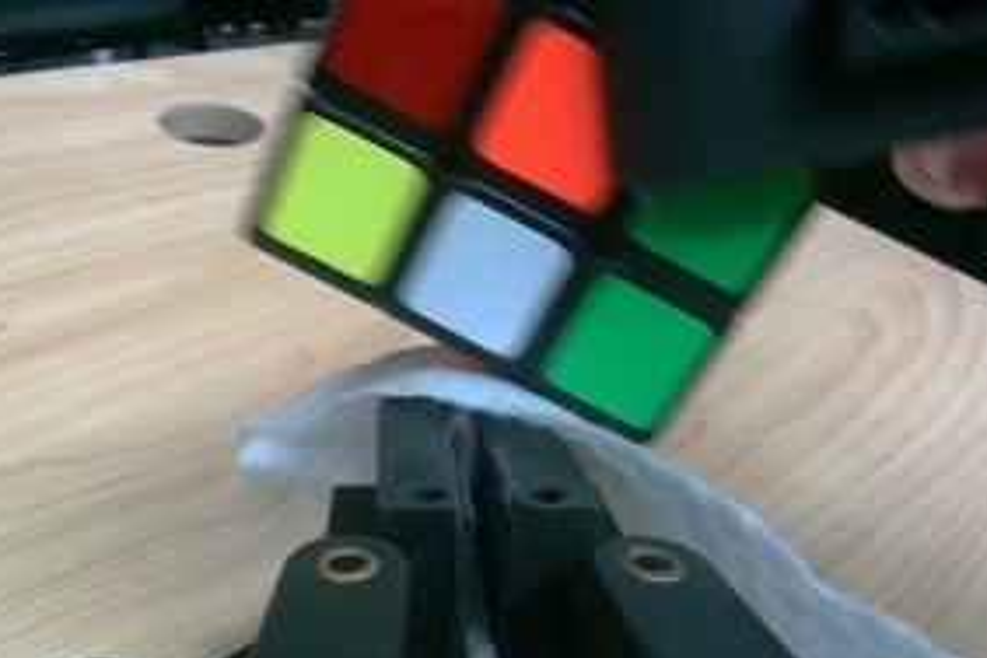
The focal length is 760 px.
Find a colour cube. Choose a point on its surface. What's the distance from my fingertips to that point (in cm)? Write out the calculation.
Where the fingertips would meet: at (449, 471), depth: about 11.4 cm
Colour cube: at (442, 201), depth: about 8.3 cm
Ahead = object depth - fingertip depth = 8.3 - 11.4 = -3.1 cm
Right of the fingertips: about -0.3 cm
Down from the fingertips: about -3.1 cm
Straight-line distance = sqrt(ahead^2 + right^2 + down^2) = sqrt((-3.1)^2 + (-0.3)^2 + (-3.1)^2) = 4.4 cm
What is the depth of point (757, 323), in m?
0.30
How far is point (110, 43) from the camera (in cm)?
101.4
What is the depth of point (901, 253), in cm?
37.1
